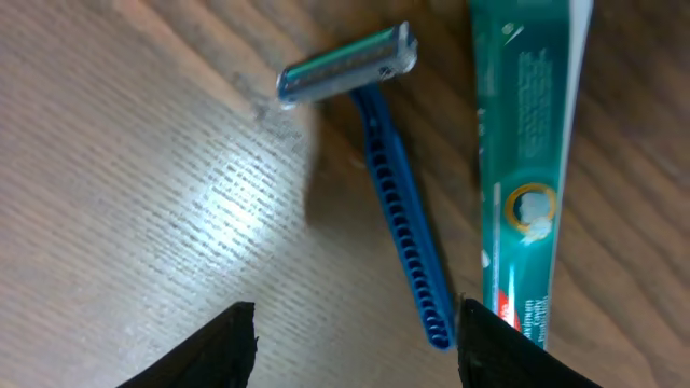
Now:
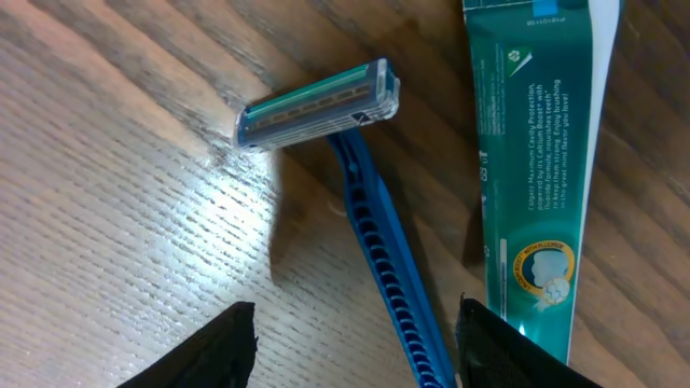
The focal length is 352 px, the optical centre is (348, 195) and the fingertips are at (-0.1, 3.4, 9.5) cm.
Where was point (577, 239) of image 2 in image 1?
[557, 183]
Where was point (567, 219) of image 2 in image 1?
[549, 165]
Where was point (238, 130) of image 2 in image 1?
[279, 88]
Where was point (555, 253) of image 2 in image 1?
[540, 195]
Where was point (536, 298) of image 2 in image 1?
[523, 234]
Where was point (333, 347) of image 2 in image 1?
[348, 288]
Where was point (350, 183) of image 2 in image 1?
[370, 136]
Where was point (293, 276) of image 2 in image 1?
[316, 222]
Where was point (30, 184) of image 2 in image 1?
[96, 135]
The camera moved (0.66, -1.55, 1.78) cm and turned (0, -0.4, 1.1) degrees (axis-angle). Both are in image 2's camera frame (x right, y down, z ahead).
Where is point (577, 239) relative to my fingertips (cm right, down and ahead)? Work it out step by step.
In image 1: (557, 183)
Lens distortion: small
With the camera's turn undone = (557, 183) rotated by (0, 0.4, -1.1) degrees = (560, 179)
Parallax in y = 179 − 239 = -60 px
Pixels from centre = 179 − 195 = -16 px
Depth = (focal length × move down − pixels from centre × move ahead) ÷ parallax = (352 × (-1.55) − (-16) × 1.78) ÷ (-60) = (-545.6 − (-28.48)) ÷ (-60) = -517.12 ÷ (-60) = 8.6 cm
Right of the camera = (x − centre x) × depth ÷ focal length = (577 − 348) × 8.6 ÷ 352 = 5.6 cm
Down from the camera = (y − centre y) × depth ÷ focal length = (239 − 195) × 8.6 ÷ 352 = 1.1 cm
From the fingertips = (right, down, depth) − fingertips = (5.6, 1.1, 8.6) − (-0.1, 3.4, 9.5) = (5.7, -2.3, -0.9) cm
Is that point where the fingertips would close? no
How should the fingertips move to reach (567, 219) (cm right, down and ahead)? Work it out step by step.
In image 1: (549, 165)
Lens distortion: small
With the camera's turn undone = (549, 165) rotated by (0, 0.4, -1.1) degrees = (552, 161)
Parallax in y = 161 − 219 = -58 px
Pixels from centre = 161 − 195 = -34 px
Depth = (focal length × move down − pixels from centre × move ahead) ÷ parallax = (352 × (-1.55) − (-34) × 1.78) ÷ (-58) = (-545.6 − (-60.52)) ÷ (-58) = -485.08 ÷ (-58) = 8.4 cm
Right of the camera = (x − centre x) × depth ÷ focal length = (567 − 348) × 8.4 ÷ 352 = 5.2 cm
Down from the camera = (y − centre y) × depth ÷ focal length = (219 − 195) × 8.4 ÷ 352 = 0.6 cm
From the fingertips = (right, down, depth) − fingertips = (5.2, 0.6, 8.4) − (-0.1, 3.4, 9.5) = (5.3, -2.8, -1.1) cm
Is that point where the fingertips would close? no
